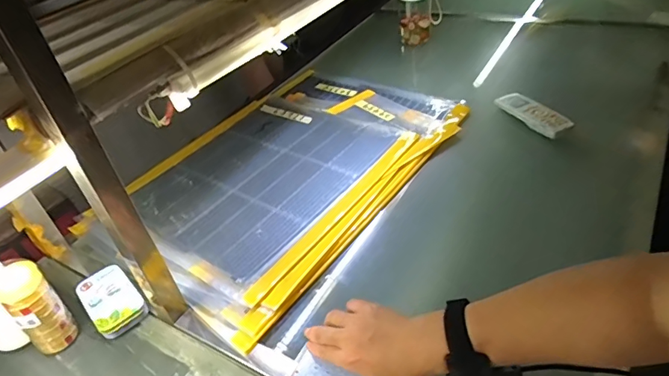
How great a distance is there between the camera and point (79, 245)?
2.454ft

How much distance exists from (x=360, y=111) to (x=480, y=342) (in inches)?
24.50

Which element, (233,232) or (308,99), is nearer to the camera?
(233,232)

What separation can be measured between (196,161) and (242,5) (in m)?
0.395

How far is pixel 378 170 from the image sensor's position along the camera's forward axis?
777 mm

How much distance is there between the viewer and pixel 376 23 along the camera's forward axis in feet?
4.029

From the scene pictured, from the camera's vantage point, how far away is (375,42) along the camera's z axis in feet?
4.192

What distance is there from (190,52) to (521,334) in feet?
1.408

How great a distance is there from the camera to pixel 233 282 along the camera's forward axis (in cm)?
64.3

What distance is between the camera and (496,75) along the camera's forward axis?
1282 mm

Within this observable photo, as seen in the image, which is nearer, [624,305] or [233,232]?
[624,305]

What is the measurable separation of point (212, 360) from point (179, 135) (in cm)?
143.8

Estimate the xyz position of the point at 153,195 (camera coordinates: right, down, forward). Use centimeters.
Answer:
(-31.6, 1.3, 83.4)

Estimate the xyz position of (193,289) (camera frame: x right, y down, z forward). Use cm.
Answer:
(-19.1, 13.8, 64.8)

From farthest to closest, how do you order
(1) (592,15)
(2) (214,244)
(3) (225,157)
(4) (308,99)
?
(1) (592,15) → (4) (308,99) → (3) (225,157) → (2) (214,244)

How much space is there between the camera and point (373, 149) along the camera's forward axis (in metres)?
0.832

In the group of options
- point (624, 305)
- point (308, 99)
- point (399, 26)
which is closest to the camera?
point (624, 305)

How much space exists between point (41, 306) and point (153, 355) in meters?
0.142

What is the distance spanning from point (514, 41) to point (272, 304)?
3.194 feet

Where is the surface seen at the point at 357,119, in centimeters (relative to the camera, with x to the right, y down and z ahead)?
(4.5, -13.4, 93.5)

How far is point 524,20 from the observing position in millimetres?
1212

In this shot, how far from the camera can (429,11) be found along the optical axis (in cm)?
111.4
